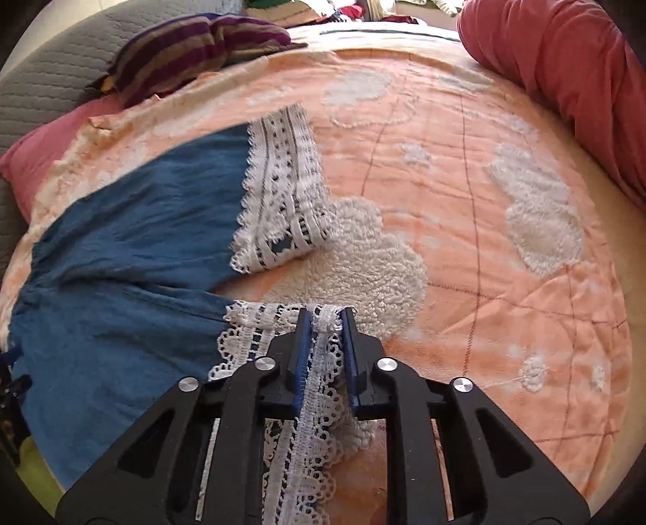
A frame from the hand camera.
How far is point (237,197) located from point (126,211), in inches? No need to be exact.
6 inches.
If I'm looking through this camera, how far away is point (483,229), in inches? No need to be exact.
5 inches.
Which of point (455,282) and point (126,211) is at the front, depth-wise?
Point (455,282).
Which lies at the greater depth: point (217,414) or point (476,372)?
Point (476,372).
